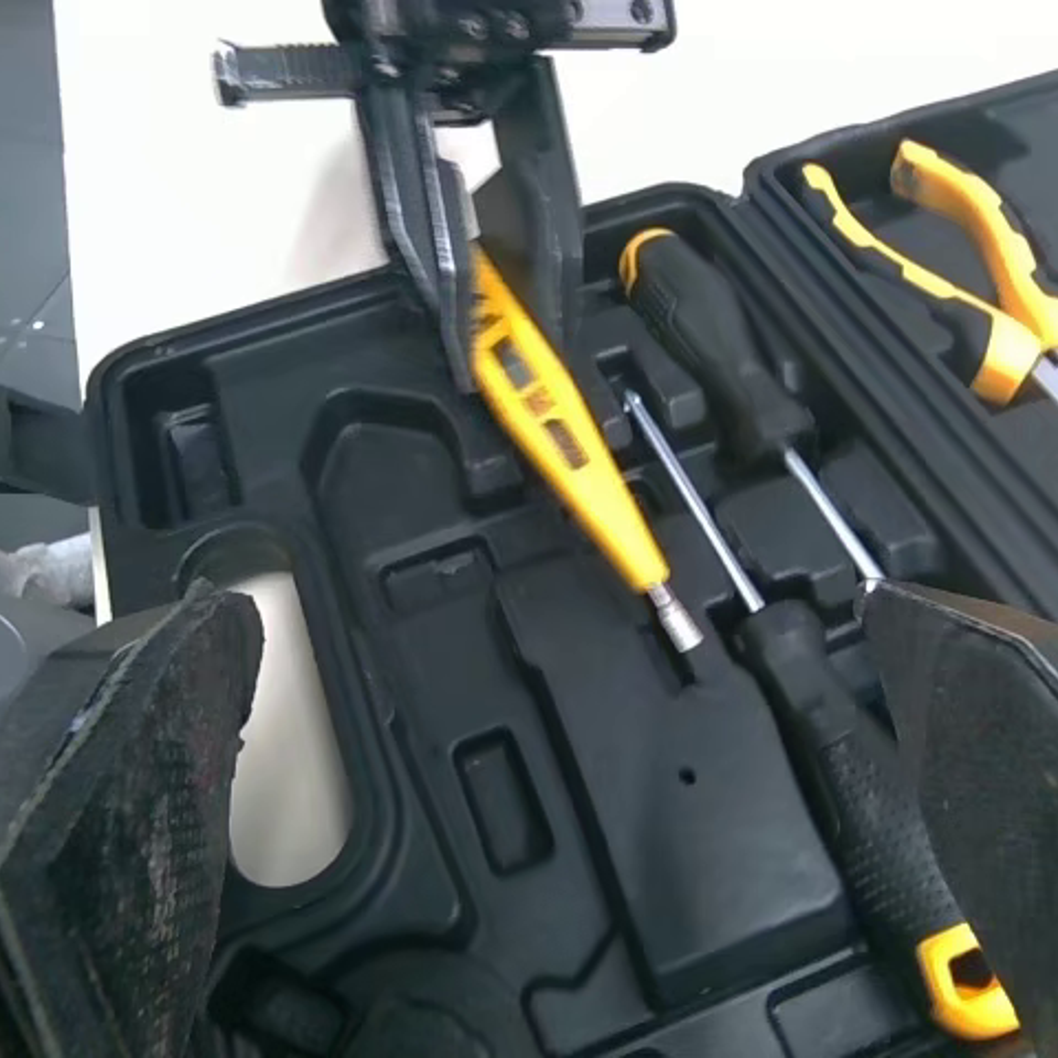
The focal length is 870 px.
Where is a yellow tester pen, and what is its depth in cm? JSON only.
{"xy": [525, 380], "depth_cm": 20.9}
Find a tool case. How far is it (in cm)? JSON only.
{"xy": [583, 865], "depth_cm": 16.9}
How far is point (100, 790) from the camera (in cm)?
6.1
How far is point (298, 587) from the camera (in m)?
0.196
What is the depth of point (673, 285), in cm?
23.5
